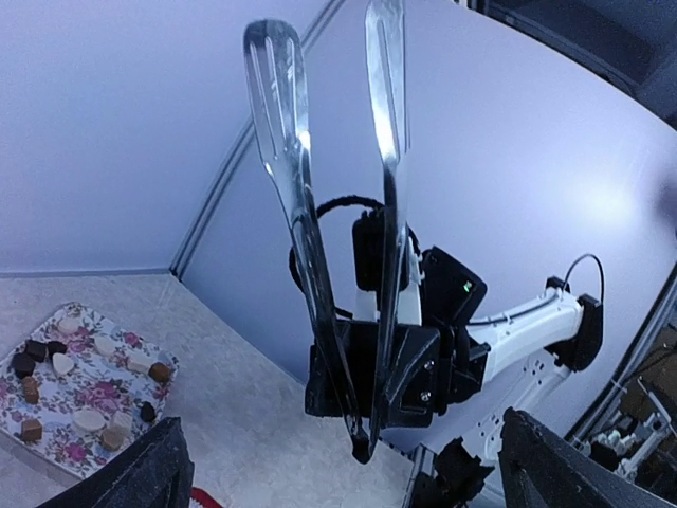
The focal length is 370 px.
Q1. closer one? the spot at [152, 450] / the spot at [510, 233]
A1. the spot at [152, 450]

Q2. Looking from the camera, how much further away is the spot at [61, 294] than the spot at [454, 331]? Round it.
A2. 19 centimeters

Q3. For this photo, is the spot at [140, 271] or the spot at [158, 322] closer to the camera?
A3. the spot at [158, 322]

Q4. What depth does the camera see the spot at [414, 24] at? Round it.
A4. 75 centimeters

